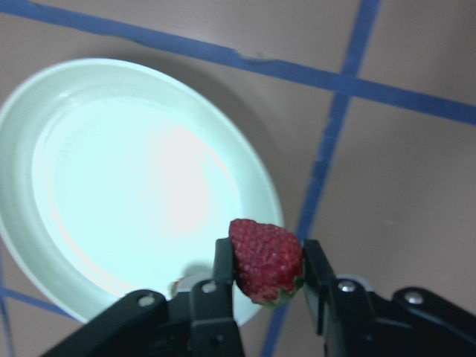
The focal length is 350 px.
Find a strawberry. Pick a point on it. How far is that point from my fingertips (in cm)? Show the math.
Where the fingertips would meet: pixel (269, 261), depth: about 15.9 cm
Strawberry: pixel (268, 251), depth: about 14.5 cm
Ahead = object depth - fingertip depth = 14.5 - 15.9 = -1.4 cm
Right of the fingertips: about -0.1 cm
Down from the fingertips: about -0.8 cm
Straight-line distance = sqrt(ahead^2 + right^2 + down^2) = sqrt((-1.4)^2 + (-0.1)^2 + (-0.8)^2) = 1.6 cm
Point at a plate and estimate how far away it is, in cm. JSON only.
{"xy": [126, 174], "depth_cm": 22.9}
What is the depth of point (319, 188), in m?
0.211
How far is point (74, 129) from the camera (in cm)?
22.4
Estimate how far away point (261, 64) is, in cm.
19.2
